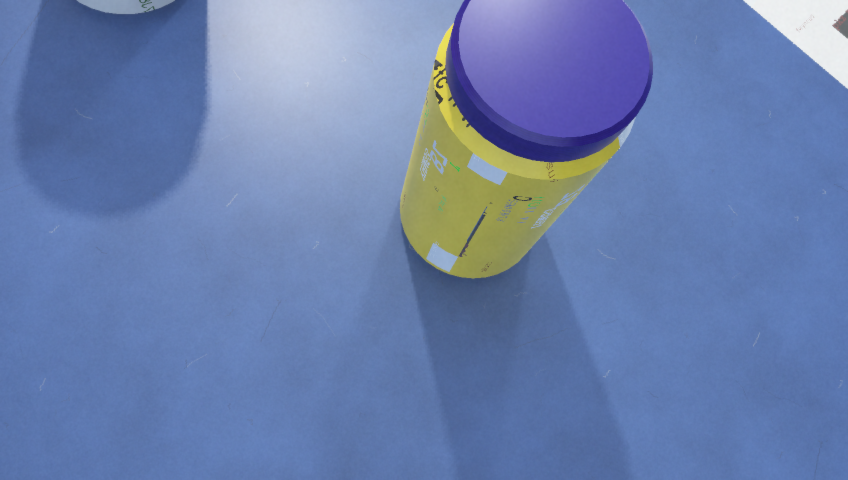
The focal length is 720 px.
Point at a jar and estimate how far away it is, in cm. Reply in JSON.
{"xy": [519, 125], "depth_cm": 20.4}
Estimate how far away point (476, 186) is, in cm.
24.0
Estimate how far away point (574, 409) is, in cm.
32.9
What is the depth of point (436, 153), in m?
0.25
